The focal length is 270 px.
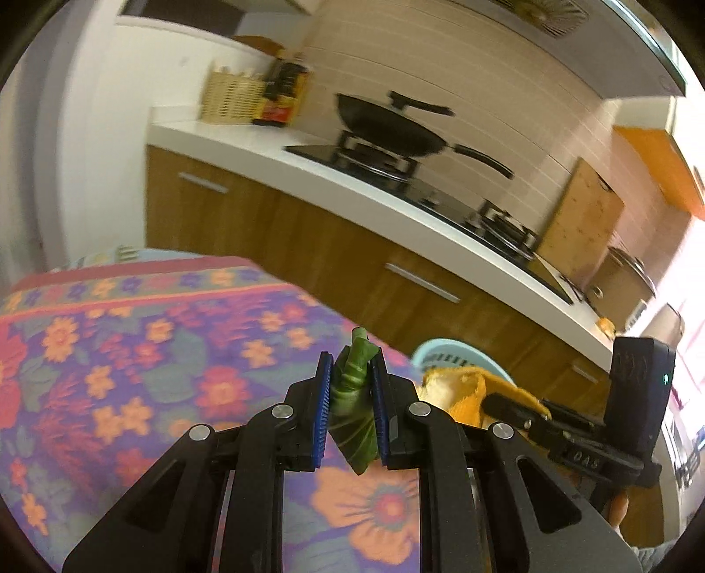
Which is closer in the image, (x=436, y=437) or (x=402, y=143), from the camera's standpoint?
(x=436, y=437)

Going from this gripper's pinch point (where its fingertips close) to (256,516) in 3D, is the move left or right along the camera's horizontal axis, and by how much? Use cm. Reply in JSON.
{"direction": "left", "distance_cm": 1.9}

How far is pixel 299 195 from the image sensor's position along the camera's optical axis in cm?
42.8

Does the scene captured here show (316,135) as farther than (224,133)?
Yes

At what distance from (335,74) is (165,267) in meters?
0.915

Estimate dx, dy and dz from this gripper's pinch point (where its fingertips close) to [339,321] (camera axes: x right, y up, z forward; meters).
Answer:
(-0.015, 0.001, 0.188)

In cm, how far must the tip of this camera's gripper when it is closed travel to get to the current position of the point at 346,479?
12.5

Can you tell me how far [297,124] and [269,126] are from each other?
180 mm

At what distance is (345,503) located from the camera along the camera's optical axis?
16.3cm

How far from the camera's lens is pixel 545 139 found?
2.234ft

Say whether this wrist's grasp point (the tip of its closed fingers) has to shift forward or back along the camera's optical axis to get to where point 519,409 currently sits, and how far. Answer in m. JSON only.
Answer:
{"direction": "forward", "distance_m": 0.023}

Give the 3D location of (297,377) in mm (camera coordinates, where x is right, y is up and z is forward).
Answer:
(-51, -79, 240)

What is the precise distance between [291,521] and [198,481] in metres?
0.150

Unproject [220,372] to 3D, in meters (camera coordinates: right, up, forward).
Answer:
(-0.115, -0.070, 0.211)

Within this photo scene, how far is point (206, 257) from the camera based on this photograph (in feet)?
1.022

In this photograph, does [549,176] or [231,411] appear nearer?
[231,411]

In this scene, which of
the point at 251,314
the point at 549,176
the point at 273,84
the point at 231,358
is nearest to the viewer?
the point at 231,358

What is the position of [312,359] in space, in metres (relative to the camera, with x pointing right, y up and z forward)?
(-0.040, -0.066, 0.262)

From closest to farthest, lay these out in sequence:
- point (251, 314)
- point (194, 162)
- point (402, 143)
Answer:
point (251, 314) < point (194, 162) < point (402, 143)

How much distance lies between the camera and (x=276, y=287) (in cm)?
32.2

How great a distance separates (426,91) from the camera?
2.370 ft

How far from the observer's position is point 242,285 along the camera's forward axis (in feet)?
0.991

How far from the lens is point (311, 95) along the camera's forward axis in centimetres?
80.9

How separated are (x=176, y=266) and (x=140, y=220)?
466mm

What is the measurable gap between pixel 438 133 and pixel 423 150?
12.61 inches

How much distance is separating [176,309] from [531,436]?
1.081 feet

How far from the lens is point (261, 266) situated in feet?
1.765
